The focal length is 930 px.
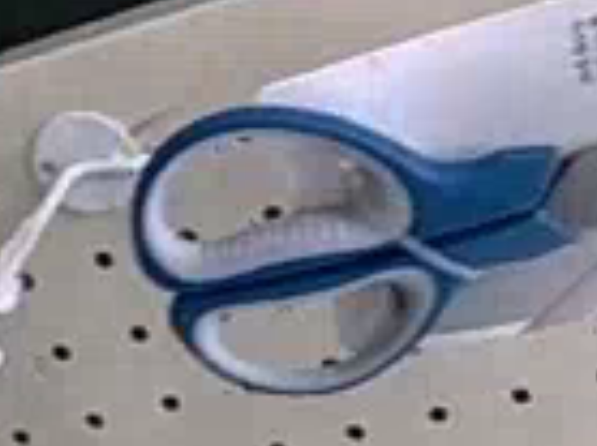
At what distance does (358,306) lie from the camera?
0.705 feet

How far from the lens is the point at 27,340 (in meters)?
0.325

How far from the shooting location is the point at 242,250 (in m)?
0.195

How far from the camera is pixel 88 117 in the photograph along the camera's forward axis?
0.929ft

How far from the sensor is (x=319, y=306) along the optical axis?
0.308 m

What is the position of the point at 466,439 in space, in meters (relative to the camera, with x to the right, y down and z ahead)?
(0.058, 0.075, 0.325)

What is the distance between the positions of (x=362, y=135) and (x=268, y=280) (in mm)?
38

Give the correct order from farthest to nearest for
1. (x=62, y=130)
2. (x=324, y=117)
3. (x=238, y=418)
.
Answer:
(x=238, y=418)
(x=62, y=130)
(x=324, y=117)

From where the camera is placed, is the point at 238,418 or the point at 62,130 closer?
the point at 62,130

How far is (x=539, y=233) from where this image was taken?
7.53 inches

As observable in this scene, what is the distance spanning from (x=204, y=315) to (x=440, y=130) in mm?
65

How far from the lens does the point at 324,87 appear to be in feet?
0.598

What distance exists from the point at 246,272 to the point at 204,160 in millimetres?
98

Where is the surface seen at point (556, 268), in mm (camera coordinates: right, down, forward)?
(56, 10, 200)

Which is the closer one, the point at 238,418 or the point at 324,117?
the point at 324,117

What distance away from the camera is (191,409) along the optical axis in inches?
13.01

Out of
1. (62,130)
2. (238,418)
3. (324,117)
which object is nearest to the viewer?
(324,117)

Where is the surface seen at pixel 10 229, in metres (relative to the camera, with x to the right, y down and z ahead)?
(-0.092, 0.002, 0.304)

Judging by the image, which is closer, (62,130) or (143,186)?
(143,186)

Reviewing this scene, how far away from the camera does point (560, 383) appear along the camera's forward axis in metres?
0.311

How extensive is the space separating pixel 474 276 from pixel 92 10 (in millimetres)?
165

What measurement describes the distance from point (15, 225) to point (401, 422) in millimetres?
145

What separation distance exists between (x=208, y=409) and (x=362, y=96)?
17.7 centimetres
